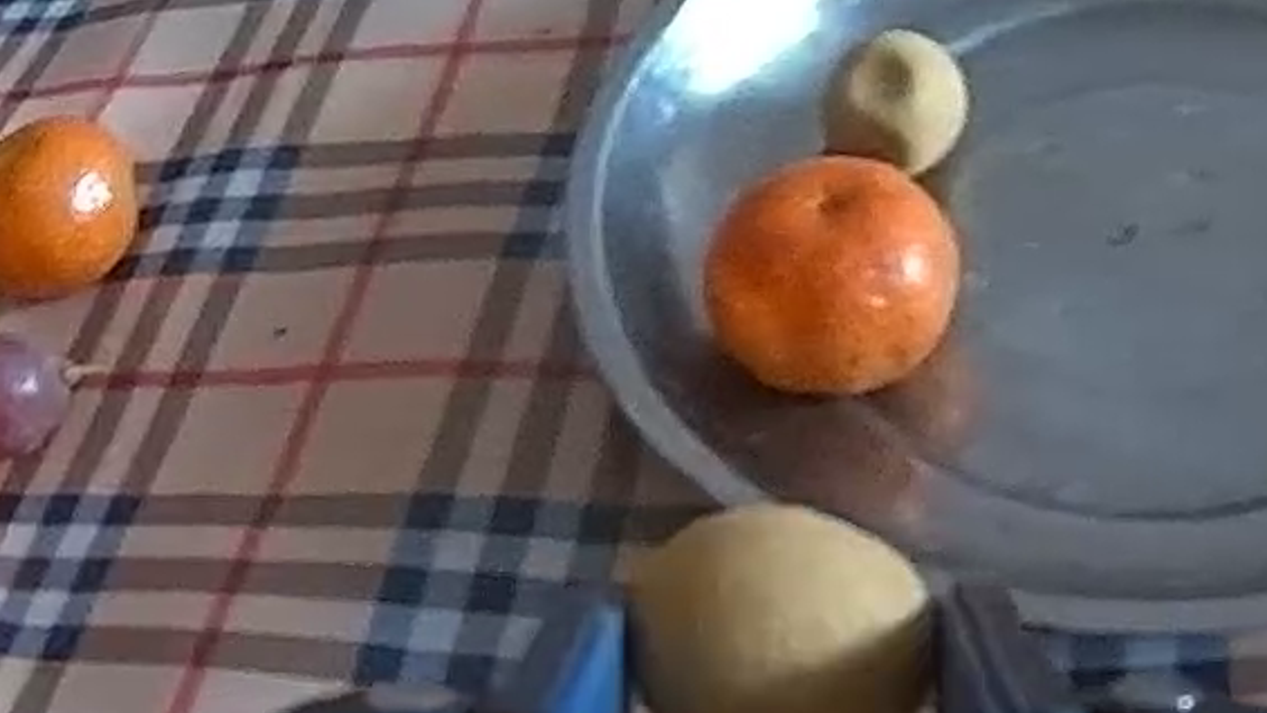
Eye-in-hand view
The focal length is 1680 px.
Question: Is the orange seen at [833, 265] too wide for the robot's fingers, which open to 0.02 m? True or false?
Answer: True

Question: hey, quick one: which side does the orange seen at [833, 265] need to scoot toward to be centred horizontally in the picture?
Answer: left

